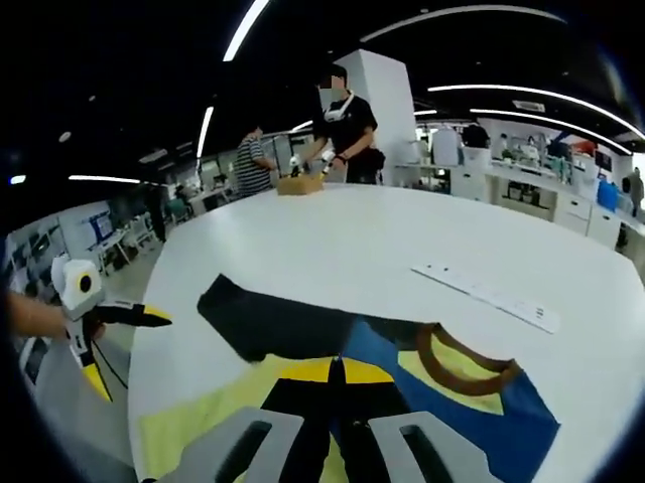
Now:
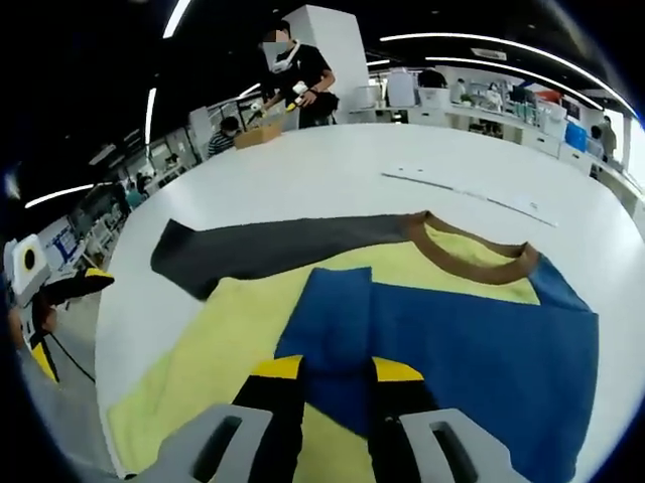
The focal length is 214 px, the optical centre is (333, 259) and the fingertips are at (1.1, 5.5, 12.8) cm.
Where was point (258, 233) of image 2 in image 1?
[296, 312]
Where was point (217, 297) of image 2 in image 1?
[262, 367]
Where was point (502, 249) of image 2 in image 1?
[491, 364]
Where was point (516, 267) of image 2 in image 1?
[498, 381]
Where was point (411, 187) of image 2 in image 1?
[434, 288]
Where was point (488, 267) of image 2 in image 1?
[470, 380]
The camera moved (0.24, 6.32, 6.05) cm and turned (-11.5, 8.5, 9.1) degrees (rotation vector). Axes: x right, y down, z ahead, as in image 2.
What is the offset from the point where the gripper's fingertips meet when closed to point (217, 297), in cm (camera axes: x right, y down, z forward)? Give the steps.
Match in image 1: (262, 367)
Lens distortion: too large to triangulate
Depth ~ 16.7 cm
Right of the camera ~ -10.2 cm
Down from the camera ~ 3.3 cm
From the fingertips = (right, down, depth) - fingertips = (-10.2, 3.3, 16.7) - (1.1, 5.5, 12.8) = (-11.3, -2.2, 3.9) cm
Between the fingers? no
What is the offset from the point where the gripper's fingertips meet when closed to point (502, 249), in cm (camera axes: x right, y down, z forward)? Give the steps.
Match in image 1: (491, 364)
Lens distortion: too large to triangulate
Depth ~ 15.6 cm
Right of the camera ~ 16.0 cm
Down from the camera ~ -1.0 cm
From the fingertips = (right, down, depth) - fingertips = (16.0, -1.0, 15.6) - (1.1, 5.5, 12.8) = (14.9, -6.5, 2.8) cm
Between the fingers? no
